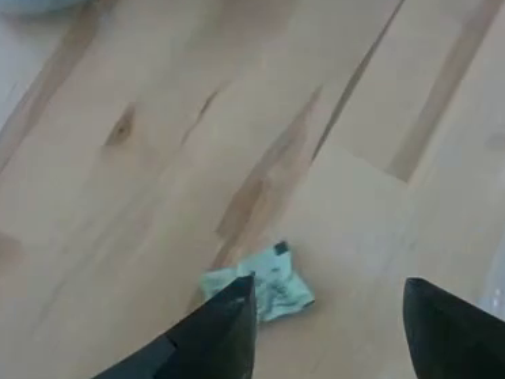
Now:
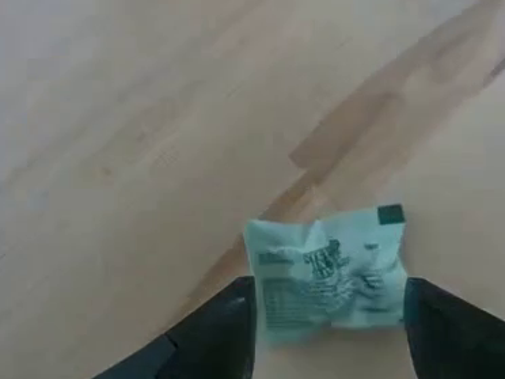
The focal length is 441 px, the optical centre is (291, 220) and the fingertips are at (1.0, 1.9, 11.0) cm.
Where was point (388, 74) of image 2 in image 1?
[257, 170]
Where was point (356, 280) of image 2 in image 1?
[270, 290]
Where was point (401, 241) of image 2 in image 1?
[291, 261]
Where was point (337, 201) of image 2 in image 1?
[249, 249]
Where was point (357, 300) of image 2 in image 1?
[274, 301]
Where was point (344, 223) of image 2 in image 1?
[256, 260]
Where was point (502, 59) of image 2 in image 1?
[317, 144]
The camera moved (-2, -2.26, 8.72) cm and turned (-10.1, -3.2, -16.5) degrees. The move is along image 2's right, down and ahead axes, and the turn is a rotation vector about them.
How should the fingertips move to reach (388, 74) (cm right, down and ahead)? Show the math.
In image 1: (257, 170)
Lens distortion: small
Corrected for the turn = (257, 170) rotated by (10.1, 3.2, 16.5) degrees = (308, 86)
Shift in x = 308 − 388 = -80 px
Pixels from centre = 308 − 291 = 17 px
Depth = (focal length × move right − pixels from centre × move ahead) ÷ shift = (441 × (-2) − 17 × 8.72) ÷ (-80) = (-882 − 148.24) ÷ (-80) = -1030.24 ÷ (-80) = 12.9 cm
Right of the camera = (x − centre x) × depth ÷ focal length = (388 − 291) × 12.9 ÷ 441 = 2.8 cm
Down from the camera = (y − centre y) × depth ÷ focal length = (74 − 220) × 12.9 ÷ 441 = -4.3 cm
Offset = (right, down, depth) − fingertips = (2.8, -4.3, 12.9) − (1.0, 1.9, 11.0) = (1.8, -6.2, 1.9) cm
Would closing now pinch that exact spot? no
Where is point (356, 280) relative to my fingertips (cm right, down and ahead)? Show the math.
In image 1: (270, 290)
Lens distortion: small
Corrected for the turn = (270, 290) rotated by (10.1, 3.2, 16.5) degrees = (287, 207)
Shift in y = 207 − 280 = -73 px
Pixels from centre = 207 − 220 = -13 px
Depth = (focal length × move down − pixels from centre × move ahead) ÷ shift = (441 × (-2.26) − (-13) × 8.72) ÷ (-73) = (-996.66 − (-113.36)) ÷ (-73) = -883.3 ÷ (-73) = 12.1 cm
Right of the camera = (x − centre x) × depth ÷ focal length = (356 − 291) × 12.1 ÷ 441 = 1.8 cm
Down from the camera = (y − centre y) × depth ÷ focal length = (280 − 220) × 12.1 ÷ 441 = 1.6 cm
Offset = (right, down, depth) − fingertips = (1.8, 1.6, 12.1) − (1.0, 1.9, 11.0) = (0.8, -0.3, 1.1) cm
Would closing now pinch that exact spot? maybe
